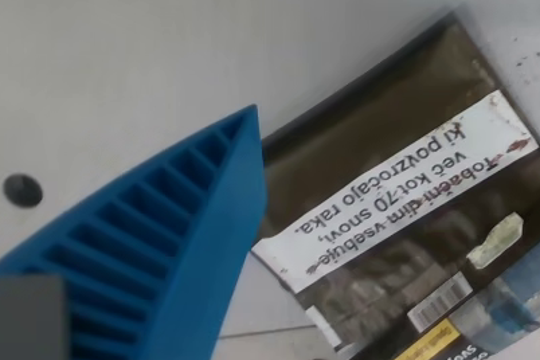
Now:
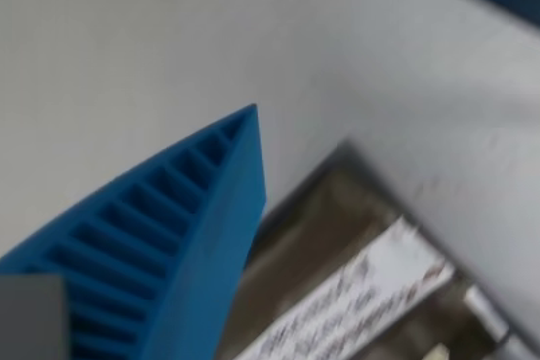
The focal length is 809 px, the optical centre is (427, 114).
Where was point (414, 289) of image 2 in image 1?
[497, 159]
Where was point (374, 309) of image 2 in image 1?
[455, 174]
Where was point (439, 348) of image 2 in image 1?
[513, 217]
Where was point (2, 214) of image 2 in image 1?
[115, 36]
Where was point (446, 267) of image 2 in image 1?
[530, 143]
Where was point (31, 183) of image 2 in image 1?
[151, 8]
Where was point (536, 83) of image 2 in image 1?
out of view
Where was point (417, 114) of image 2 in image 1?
out of view
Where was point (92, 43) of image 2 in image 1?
out of view
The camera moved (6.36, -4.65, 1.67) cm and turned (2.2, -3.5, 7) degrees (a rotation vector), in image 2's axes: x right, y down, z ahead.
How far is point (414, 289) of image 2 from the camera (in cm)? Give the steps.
Same point in image 1: (497, 159)
Lens distortion: small
Corrected for the turn = (497, 159) rotated by (-2.2, 3.5, -7) degrees = (554, 179)
Shift in x = 554 - 414 = 140 px
Pixels from centre = 554 - 427 = 127 px
Depth = (focal length * move right - pixels from centre * move ahead) / shift = (809 * 6.36 - 127 * 1.67) / 140 = (5145.24 - 212.09) / 140 = 4933.15 / 140 = 35.2 cm
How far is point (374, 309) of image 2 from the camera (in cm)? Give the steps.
Same point in image 1: (455, 174)
Lens distortion: small
Corrected for the turn = (455, 174) rotated by (-2.2, 3.5, -7) degrees = (514, 199)
Shift in x = 514 - 374 = 140 px
Pixels from centre = 514 - 427 = 87 px
Depth = (focal length * move right - pixels from centre * move ahead) / shift = (809 * 6.36 - 87 * 1.67) / 140 = (5145.24 - 145.29) / 140 = 4999.95 / 140 = 35.7 cm
